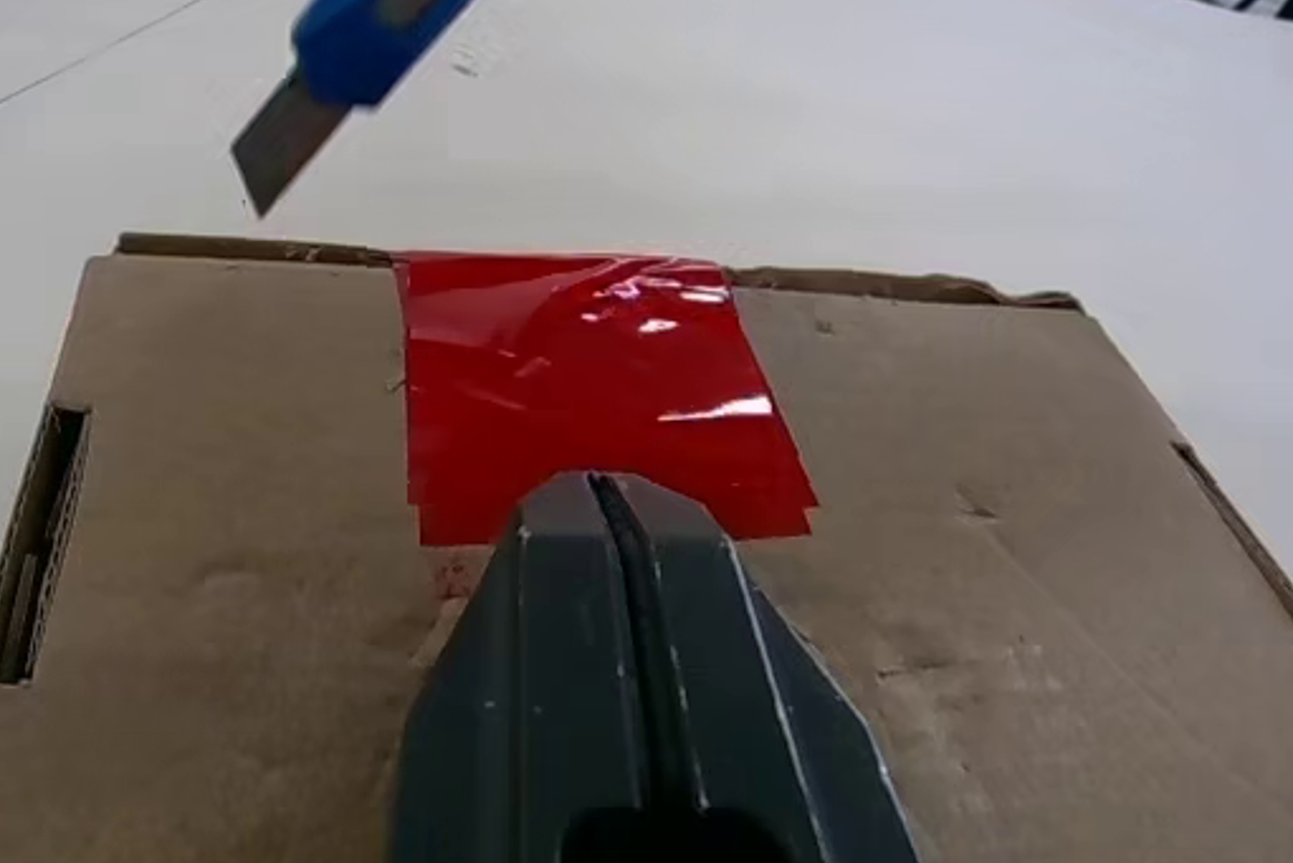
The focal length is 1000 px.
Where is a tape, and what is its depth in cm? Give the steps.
Location: (593, 401)
Edge pixels: (406, 400), (770, 391)
Size in pixels = √((770 - 406)² + (400 - 391)²) = 364 px
Real size ≈ 4.6 cm
Depth = focal length × real size / size in pixels = 1000 × 4.6 / 364 = 12.6 cm
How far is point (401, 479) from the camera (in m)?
0.107
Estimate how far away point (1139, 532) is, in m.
0.119
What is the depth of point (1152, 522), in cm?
12.0
